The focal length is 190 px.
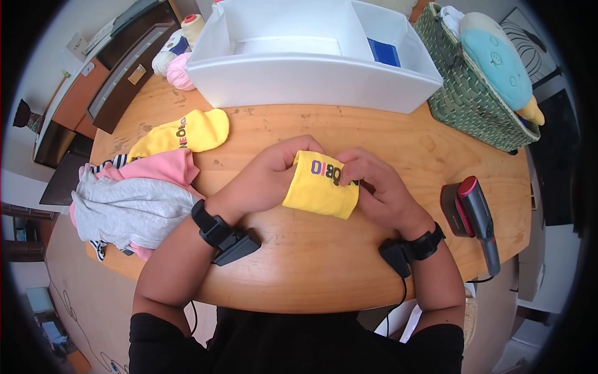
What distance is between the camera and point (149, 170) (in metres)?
0.228

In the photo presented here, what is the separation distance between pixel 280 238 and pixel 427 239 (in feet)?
0.722

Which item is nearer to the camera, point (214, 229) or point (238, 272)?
point (214, 229)

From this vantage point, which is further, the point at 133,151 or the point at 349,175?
the point at 133,151

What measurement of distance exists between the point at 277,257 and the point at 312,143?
0.171m

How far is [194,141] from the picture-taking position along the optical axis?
28.3 centimetres

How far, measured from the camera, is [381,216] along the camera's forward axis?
0.227m

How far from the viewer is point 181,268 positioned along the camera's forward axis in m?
0.196

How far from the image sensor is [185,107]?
0.994 feet

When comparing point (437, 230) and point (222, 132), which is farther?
point (222, 132)

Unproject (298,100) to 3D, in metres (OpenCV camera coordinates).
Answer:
(0.006, -0.149, 0.299)

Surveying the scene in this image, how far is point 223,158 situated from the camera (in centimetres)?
29.2

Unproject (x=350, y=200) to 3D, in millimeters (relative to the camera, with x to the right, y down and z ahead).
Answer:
(68, 15, 228)

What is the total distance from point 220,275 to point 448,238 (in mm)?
430

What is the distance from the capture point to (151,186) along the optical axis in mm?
211

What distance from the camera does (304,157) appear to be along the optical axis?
213 mm

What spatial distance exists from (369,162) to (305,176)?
7.2 cm

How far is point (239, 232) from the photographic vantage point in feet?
0.824

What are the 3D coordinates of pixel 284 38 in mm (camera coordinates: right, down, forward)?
(-21, -321, 320)

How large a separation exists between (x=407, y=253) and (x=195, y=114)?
1.353 feet

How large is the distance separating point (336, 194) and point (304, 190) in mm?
39
